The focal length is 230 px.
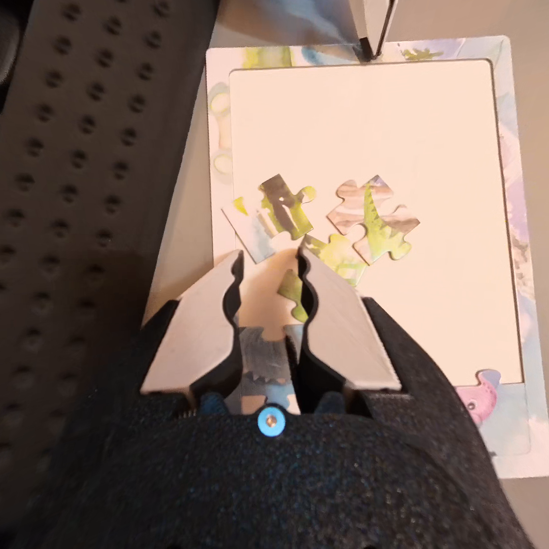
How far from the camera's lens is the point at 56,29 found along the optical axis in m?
0.14

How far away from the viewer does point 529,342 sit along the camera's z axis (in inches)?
6.06

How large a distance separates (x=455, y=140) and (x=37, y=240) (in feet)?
0.91

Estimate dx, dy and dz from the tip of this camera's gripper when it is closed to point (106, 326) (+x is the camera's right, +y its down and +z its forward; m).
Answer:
(-0.103, 0.047, -0.010)

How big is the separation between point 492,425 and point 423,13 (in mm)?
290

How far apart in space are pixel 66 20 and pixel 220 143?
108mm

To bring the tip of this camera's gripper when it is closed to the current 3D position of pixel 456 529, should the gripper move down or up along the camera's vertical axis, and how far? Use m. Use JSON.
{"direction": "down", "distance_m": 0.057}

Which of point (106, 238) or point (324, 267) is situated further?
point (106, 238)

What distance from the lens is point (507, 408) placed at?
152 mm

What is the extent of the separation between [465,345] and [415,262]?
0.06 meters

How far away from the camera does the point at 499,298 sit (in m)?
0.16

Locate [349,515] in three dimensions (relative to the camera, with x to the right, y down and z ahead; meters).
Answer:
(0.013, 0.041, 0.039)

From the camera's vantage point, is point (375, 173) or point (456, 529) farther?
point (375, 173)

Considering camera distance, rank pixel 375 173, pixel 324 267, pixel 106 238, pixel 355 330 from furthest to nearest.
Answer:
1. pixel 375 173
2. pixel 106 238
3. pixel 324 267
4. pixel 355 330

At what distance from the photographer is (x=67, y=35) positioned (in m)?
0.14

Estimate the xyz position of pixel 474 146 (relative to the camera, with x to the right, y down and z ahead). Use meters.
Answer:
(0.140, -0.089, 0.161)

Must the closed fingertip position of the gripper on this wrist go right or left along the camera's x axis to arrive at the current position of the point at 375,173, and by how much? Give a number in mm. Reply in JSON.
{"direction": "right", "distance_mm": 71}

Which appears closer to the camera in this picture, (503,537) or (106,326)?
(503,537)

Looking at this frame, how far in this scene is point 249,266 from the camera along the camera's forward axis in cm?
15.8

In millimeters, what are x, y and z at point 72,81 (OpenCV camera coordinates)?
(-121, -116, 138)

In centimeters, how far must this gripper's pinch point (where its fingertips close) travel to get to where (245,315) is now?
4.7

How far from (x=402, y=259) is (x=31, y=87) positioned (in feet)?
0.83

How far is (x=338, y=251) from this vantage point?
0.16 m

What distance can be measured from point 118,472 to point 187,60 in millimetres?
210

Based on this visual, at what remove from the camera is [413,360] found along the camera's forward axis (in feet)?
0.23

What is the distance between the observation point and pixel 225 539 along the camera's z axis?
0.04m

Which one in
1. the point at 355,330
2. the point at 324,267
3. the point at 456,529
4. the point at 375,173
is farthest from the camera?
the point at 375,173
